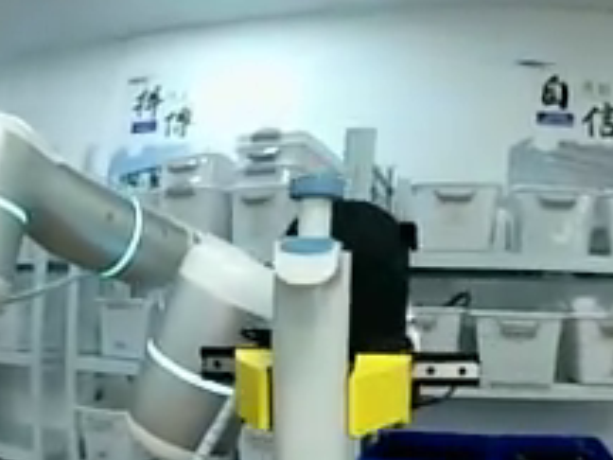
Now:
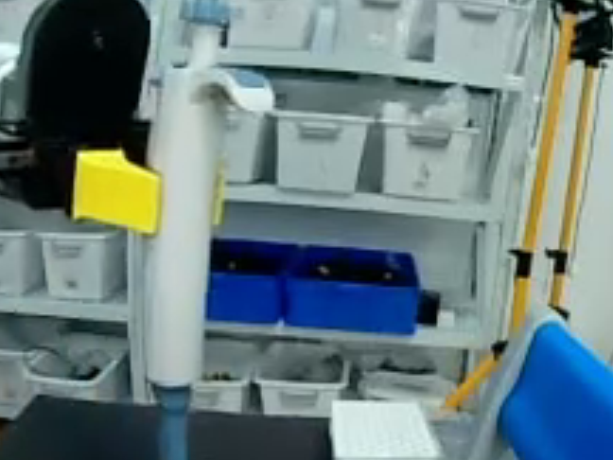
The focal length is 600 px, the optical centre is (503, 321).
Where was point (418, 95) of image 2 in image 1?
[602, 287]
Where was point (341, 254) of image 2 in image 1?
[534, 441]
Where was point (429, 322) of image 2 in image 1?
out of view
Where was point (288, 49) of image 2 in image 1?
[476, 251]
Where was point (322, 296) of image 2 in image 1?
out of view
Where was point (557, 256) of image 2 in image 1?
out of view
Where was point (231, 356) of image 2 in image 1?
out of view
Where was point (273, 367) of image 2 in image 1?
out of view
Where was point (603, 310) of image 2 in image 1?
out of view
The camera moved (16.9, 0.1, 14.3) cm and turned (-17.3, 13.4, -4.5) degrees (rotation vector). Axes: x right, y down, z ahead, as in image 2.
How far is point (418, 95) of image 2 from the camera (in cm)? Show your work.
Same point in image 1: (602, 287)
Lens distortion: too large to triangulate
Estimated depth: about 205.5 cm
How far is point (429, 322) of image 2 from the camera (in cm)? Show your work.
Same point in image 1: out of view, so can't triangulate
Estimated depth: about 198.6 cm
